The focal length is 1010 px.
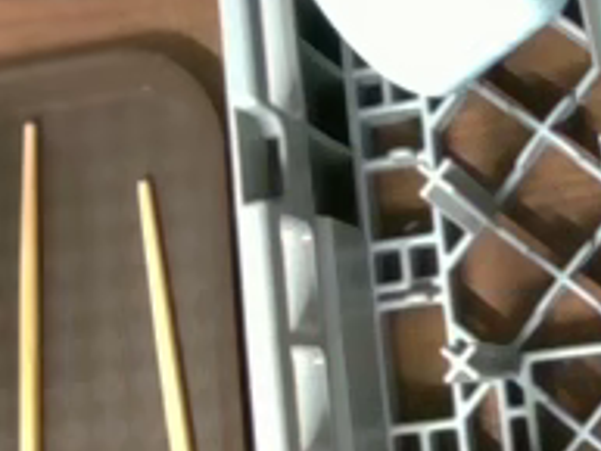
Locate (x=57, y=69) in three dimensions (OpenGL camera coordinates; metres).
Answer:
(-0.098, 0.065, -0.443)

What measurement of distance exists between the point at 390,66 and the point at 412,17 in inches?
0.77

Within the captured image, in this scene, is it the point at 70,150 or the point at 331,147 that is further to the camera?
the point at 70,150

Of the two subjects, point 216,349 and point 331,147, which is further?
point 216,349

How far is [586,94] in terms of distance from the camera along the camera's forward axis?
1.177ft

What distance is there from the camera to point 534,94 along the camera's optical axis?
1.217 feet

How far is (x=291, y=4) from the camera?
34.0 centimetres

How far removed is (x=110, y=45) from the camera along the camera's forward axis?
443 millimetres

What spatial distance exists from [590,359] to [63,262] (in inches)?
8.58

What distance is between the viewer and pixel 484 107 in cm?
37.5

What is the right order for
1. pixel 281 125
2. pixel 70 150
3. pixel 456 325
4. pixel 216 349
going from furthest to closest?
1. pixel 70 150
2. pixel 216 349
3. pixel 456 325
4. pixel 281 125

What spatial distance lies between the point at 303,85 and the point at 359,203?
53mm

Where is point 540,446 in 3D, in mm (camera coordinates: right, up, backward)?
(83, -76, -340)

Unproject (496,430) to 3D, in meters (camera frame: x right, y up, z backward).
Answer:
(0.070, -0.072, -0.349)

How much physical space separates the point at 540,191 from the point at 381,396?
9.4cm

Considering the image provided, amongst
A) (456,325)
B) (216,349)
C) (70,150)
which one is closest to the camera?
(456,325)

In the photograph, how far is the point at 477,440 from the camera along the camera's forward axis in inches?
13.85

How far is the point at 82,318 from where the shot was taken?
0.426 meters

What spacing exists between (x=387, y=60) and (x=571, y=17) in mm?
106

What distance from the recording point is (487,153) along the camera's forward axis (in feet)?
1.225

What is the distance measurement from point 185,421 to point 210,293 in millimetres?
50

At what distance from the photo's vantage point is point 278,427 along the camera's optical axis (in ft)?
0.946
